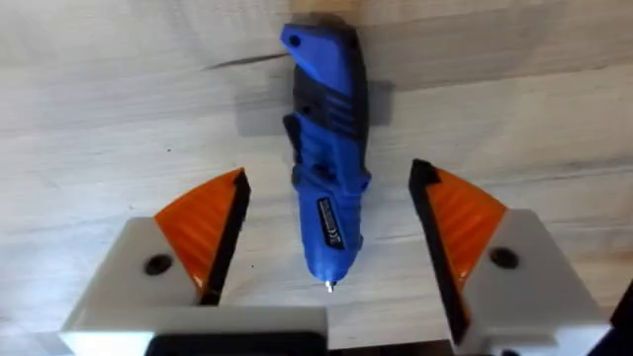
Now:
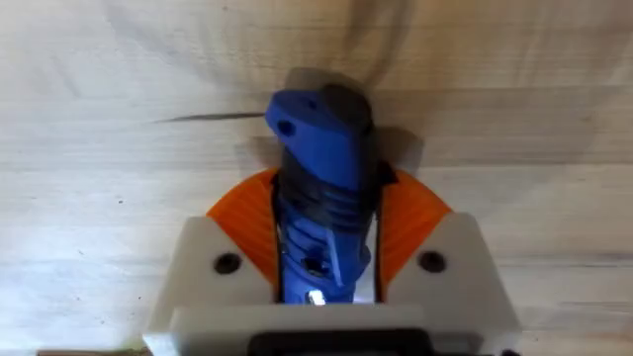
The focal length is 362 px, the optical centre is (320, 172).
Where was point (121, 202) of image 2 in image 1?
[169, 150]
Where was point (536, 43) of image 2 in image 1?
out of view
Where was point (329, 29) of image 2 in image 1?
out of view
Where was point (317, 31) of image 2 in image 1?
out of view
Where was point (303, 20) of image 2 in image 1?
out of view
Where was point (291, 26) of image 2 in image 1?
out of view
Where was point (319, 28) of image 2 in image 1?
out of view
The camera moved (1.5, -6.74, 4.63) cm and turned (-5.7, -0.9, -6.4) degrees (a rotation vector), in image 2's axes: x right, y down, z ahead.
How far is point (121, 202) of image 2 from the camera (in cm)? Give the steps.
Match in image 1: (169, 150)
Lens distortion: small
Corrected for the turn = (169, 150) rotated by (5.7, 0.9, 6.4) degrees = (179, 97)
Shift in y = 97 - 202 = -105 px
Pixels from centre = 97 - 172 = -75 px
Depth = (focal length · move down - pixels from centre · move ahead) / shift = (362 · (-6.74) - (-75) · 4.63) / (-105) = (-2439.88 - (-347.25)) / (-105) = -2092.63 / (-105) = 19.9 cm
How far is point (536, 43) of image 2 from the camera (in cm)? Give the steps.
Match in image 1: out of view, so can't triangulate
Depth by eye ≈ 14.3 cm
